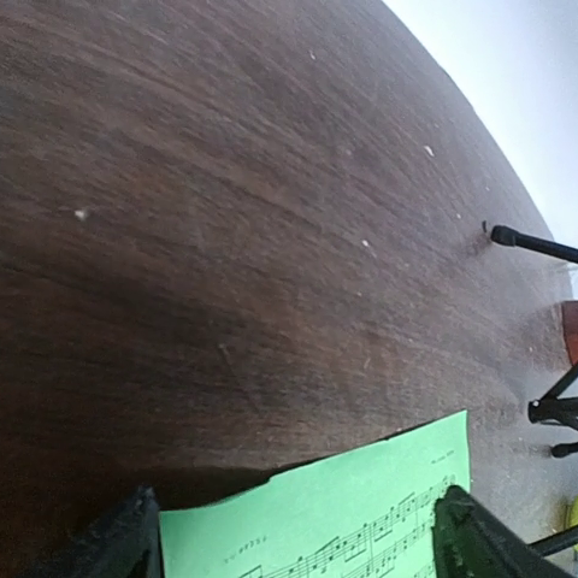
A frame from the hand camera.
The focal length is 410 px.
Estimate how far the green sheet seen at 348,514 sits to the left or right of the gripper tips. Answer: 2.1 cm to the right.
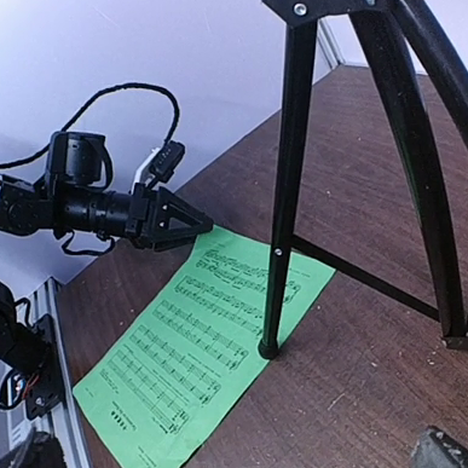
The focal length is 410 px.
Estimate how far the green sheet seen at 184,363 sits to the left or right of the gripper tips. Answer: 5.1 cm to the left.
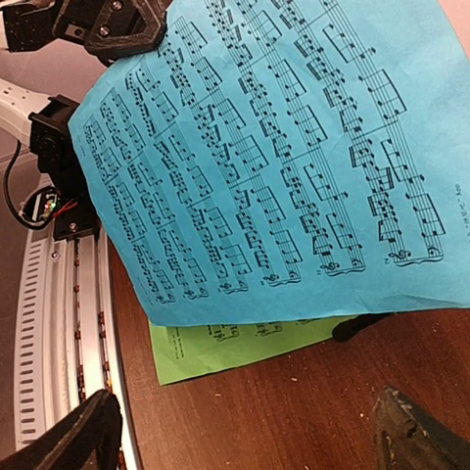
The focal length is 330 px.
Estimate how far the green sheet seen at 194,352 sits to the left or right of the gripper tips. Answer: 4.6 cm to the left.
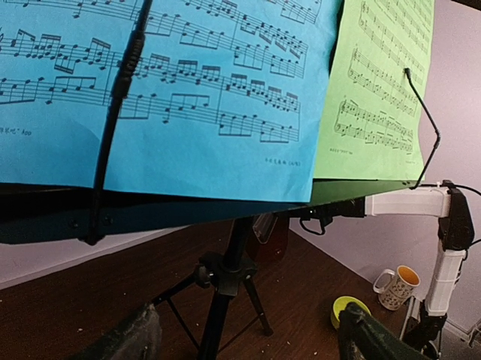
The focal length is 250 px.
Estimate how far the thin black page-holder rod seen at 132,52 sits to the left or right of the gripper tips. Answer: 3.2 cm to the left.
